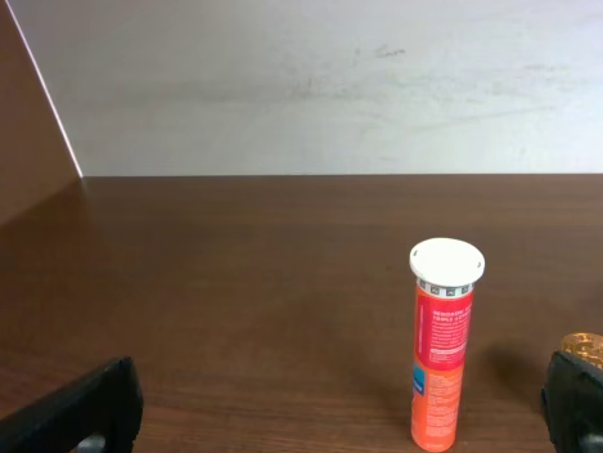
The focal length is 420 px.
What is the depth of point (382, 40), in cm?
53.8
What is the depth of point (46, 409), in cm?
6.8
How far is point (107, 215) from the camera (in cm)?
57.3
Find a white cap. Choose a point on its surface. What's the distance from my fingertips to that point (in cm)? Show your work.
Where the fingertips would meet: at (342, 376), depth ≈ 9.5 cm
White cap: at (445, 260), depth ≈ 18.8 cm
Ahead = object depth − fingertip depth = 18.8 − 9.5 = 9.3 cm
Right of the fingertips ≈ 4.5 cm
Down from the fingertips ≈ -1.9 cm
Straight-line distance = √(ahead² + right² + down²) = √(9.3² + 4.5² + (-1.9)²) = 10.5 cm
